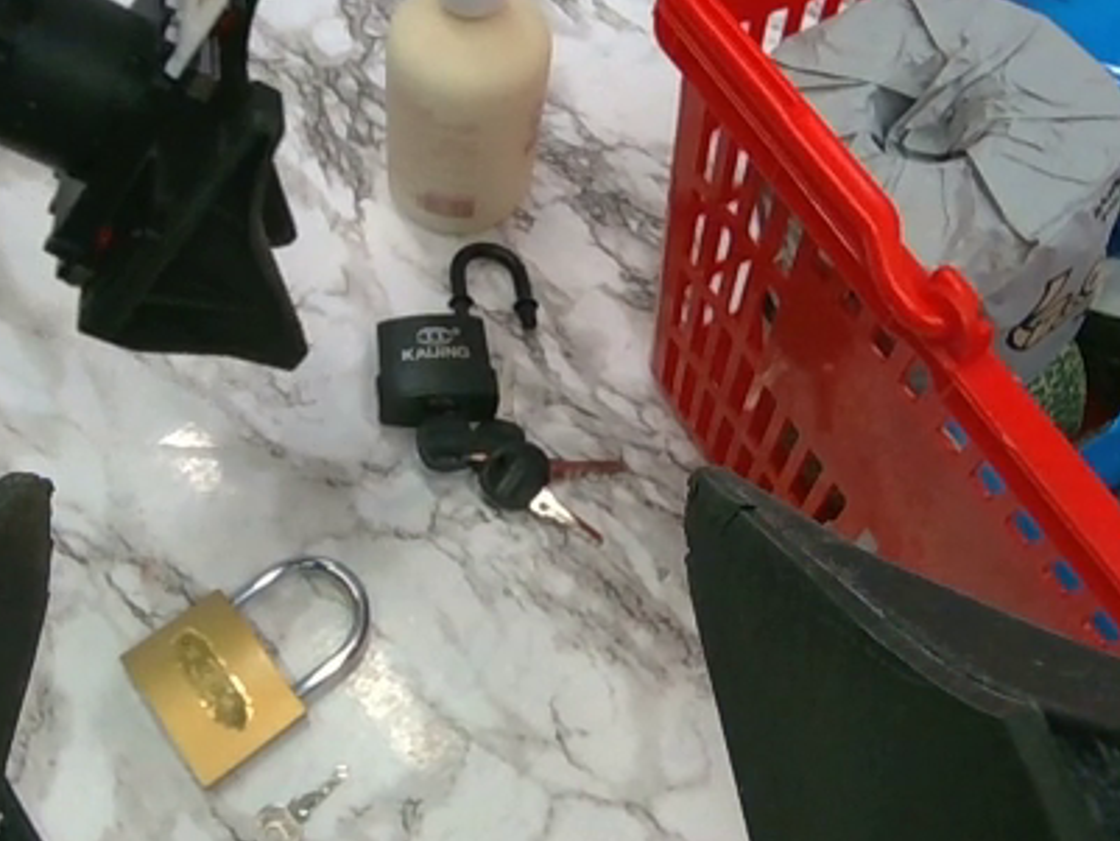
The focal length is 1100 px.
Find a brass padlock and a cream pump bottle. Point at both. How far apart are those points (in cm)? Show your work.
Brass padlock: pixel (208, 674), depth: about 45.1 cm
Cream pump bottle: pixel (467, 46), depth: about 48.5 cm
Difference across the image: about 28.9 cm
Depth difference = 48.5 - 45.1 = 3.4 cm
Distance = sqrt(difference across the image^2 + depth difference^2) = sqrt(28.9^2 + 3.4^2) = 29.1 cm
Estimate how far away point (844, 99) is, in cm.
34.4
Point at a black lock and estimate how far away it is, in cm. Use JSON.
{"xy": [437, 367], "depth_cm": 51.3}
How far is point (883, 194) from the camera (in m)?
0.30
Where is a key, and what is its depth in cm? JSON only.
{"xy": [280, 825], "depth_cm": 43.7}
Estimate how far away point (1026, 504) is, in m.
0.27
